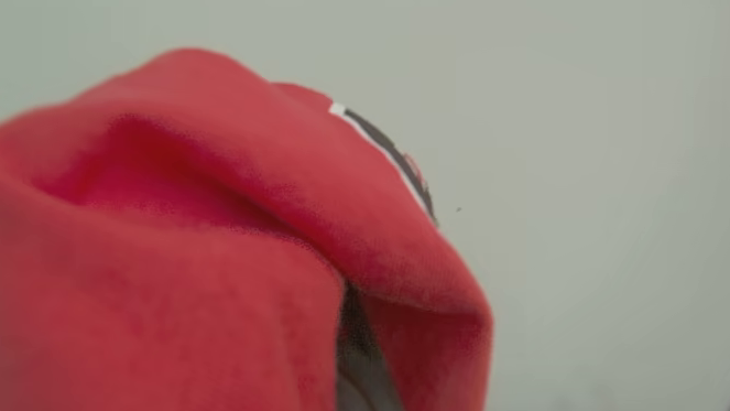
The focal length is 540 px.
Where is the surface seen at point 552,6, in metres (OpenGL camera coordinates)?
(0.166, 0.178, -0.505)

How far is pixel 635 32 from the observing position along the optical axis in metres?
0.548

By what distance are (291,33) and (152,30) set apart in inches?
4.04

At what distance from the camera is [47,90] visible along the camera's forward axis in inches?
14.42

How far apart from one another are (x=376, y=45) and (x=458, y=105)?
0.348 feet

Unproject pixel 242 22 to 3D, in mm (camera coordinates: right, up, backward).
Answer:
(-92, 137, -401)

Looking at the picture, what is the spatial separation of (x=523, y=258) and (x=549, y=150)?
0.134m

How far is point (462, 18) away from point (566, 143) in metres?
0.187

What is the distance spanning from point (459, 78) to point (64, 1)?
1.072ft

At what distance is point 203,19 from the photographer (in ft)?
1.282

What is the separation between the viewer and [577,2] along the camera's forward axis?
0.513 m

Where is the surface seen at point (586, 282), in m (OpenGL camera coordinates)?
(0.271, -0.096, -0.683)

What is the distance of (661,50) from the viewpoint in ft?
1.861

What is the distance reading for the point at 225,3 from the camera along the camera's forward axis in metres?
0.393

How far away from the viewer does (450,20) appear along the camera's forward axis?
0.476 meters

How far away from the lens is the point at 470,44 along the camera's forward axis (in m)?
0.491

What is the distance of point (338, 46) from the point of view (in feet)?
1.434
